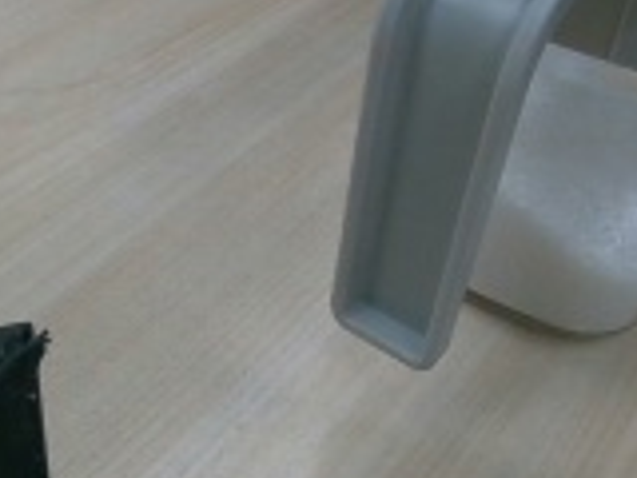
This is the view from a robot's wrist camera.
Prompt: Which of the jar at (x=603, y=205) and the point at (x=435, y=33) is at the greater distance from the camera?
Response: the jar at (x=603, y=205)

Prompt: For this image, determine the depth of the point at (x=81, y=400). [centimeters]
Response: 17.2 centimetres

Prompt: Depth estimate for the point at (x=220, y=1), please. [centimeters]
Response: 27.7 centimetres

